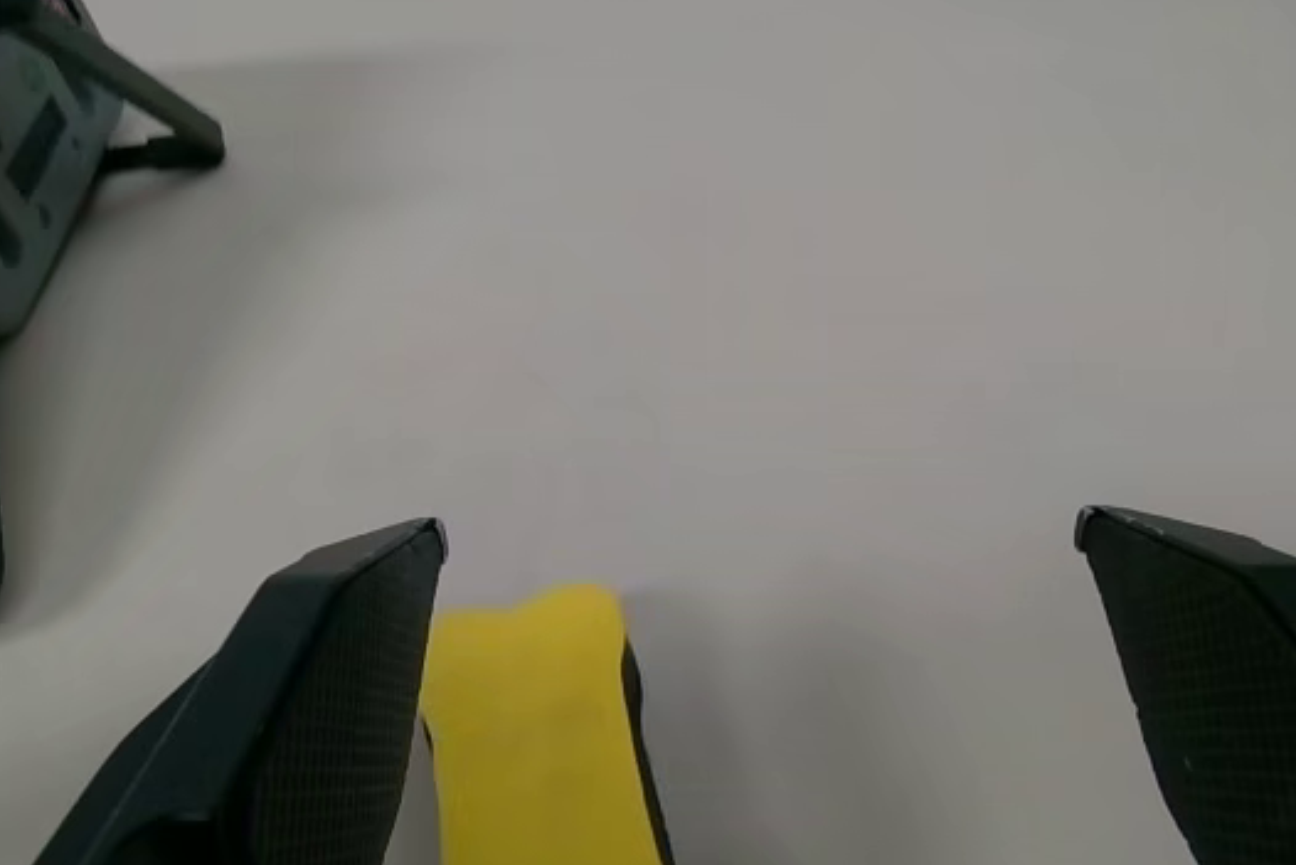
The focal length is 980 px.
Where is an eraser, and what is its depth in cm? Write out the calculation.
Location: (548, 824)
Opposite edges: (440, 825), (659, 809)
Apparent span = sqrt((659 - 440)**2 + (825 - 809)**2) = 220 px
Real span ~ 3.2 cm
Depth = focal length * real span / apparent span = 980 * 3.2 / 220 = 14.3 cm
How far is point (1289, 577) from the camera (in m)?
0.075
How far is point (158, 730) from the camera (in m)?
0.063
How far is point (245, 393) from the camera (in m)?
0.216
